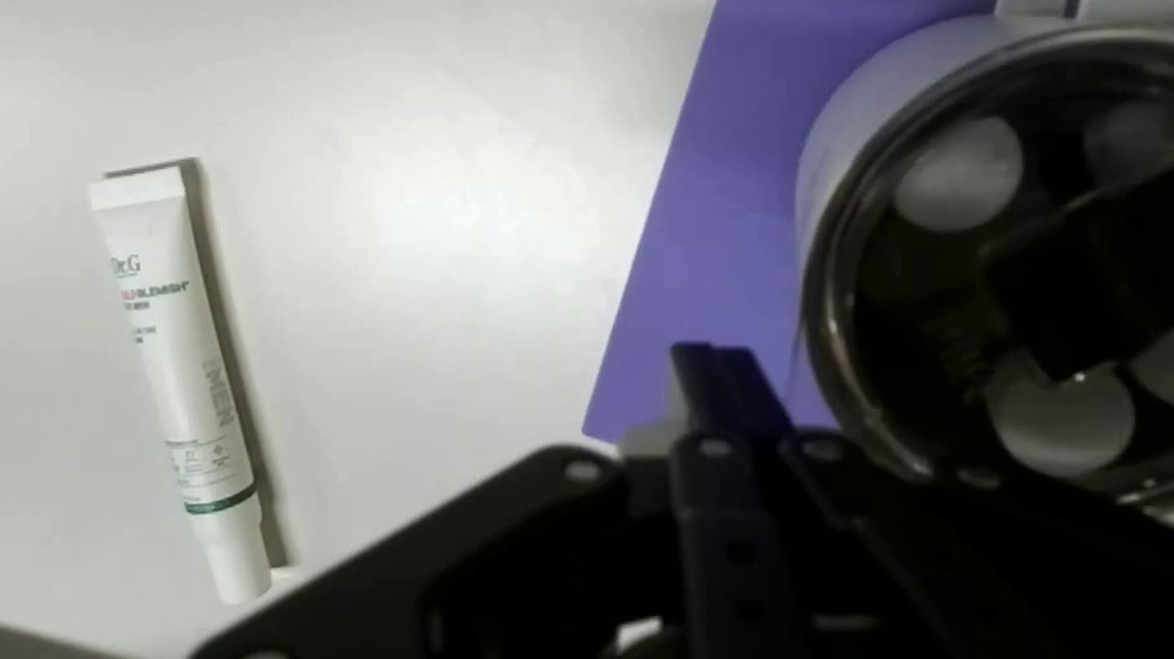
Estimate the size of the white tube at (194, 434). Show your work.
Actual size ≈ 14.2 cm
Opposite edges: (132, 174), (234, 602)
Apparent size = √((234 − 132)² + (602 − 174)²) = 440 px
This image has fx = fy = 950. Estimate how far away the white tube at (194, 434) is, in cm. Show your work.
Depth = focal length × actual size ÷ apparent size = 950 × 14.2 ÷ 440 = 30.7 cm
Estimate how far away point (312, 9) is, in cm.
26.7
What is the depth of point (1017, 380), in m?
0.164
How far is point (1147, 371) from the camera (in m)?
0.160
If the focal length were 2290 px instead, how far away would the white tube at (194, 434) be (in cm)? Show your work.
Depth = focal length × actual size ÷ apparent size = 2290 × 14.2 ÷ 440 = 73.9 cm
